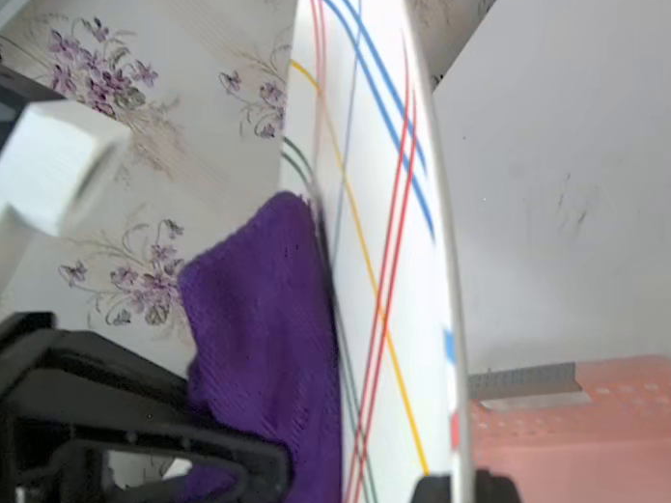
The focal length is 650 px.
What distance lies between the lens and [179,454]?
208 millimetres

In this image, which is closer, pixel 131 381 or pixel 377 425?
pixel 377 425

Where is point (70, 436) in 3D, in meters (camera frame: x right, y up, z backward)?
(-0.067, -0.043, -0.196)

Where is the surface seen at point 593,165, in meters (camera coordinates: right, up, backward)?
(0.234, 0.072, -0.554)

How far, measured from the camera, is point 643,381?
352mm

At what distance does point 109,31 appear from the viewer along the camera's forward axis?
65.2 centimetres

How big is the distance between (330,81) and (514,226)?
0.44 m

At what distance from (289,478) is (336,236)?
0.238 feet

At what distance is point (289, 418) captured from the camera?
214mm

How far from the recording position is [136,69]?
0.68 m

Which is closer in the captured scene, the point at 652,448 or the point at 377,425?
the point at 377,425

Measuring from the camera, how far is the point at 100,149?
18.9 centimetres

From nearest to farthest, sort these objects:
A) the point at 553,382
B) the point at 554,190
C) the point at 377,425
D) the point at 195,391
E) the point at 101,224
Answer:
1. the point at 377,425
2. the point at 195,391
3. the point at 553,382
4. the point at 554,190
5. the point at 101,224

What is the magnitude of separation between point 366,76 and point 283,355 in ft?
0.31

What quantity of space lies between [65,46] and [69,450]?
1.735ft

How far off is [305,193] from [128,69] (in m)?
0.51

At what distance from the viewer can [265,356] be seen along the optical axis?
21.2 cm

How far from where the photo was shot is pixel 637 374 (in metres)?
0.36

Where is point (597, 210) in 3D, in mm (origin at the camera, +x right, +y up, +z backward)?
(225, 32, -528)

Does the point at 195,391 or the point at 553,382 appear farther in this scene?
the point at 553,382

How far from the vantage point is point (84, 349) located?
22.5cm

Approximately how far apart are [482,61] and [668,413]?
48.9cm

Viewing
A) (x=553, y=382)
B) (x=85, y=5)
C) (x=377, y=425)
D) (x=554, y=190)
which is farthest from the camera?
(x=85, y=5)
